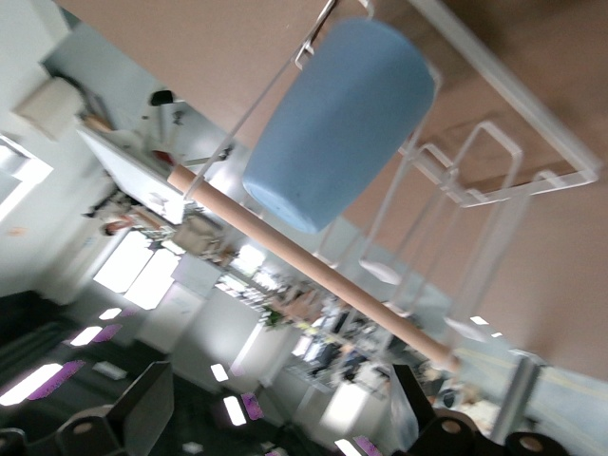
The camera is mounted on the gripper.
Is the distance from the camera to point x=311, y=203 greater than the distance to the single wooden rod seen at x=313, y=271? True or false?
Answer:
false
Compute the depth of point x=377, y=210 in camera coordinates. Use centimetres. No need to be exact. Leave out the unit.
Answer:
55
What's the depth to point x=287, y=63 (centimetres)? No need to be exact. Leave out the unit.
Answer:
36
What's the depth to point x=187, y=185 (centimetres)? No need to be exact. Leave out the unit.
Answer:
22
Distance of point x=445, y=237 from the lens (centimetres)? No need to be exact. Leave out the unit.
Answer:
50
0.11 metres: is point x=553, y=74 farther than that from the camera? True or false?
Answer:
true
